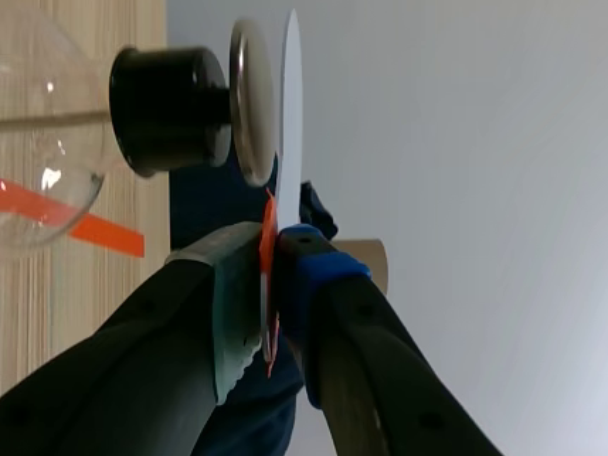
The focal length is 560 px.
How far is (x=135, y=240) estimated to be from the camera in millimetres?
443

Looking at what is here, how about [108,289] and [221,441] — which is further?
[221,441]

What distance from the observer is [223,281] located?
105 millimetres

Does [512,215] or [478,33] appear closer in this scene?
[478,33]

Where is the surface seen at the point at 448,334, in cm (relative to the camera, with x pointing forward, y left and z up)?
(125.5, -33.1, -24.5)

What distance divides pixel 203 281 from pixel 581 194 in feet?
3.558

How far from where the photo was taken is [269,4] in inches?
34.90

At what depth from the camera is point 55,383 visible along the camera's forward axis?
0.231 ft

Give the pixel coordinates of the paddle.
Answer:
[294,94]

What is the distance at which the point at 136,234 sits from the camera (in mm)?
447

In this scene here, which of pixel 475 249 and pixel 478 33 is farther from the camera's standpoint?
pixel 475 249

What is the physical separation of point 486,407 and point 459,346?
244mm

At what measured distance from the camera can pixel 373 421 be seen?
6.8 cm

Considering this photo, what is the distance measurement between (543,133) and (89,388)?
102.9cm

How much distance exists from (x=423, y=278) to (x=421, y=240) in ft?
0.328

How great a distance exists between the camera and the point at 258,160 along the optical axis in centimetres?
16.1

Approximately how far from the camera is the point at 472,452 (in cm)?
6.1

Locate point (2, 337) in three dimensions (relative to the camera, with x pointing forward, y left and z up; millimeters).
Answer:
(276, 148, -54)
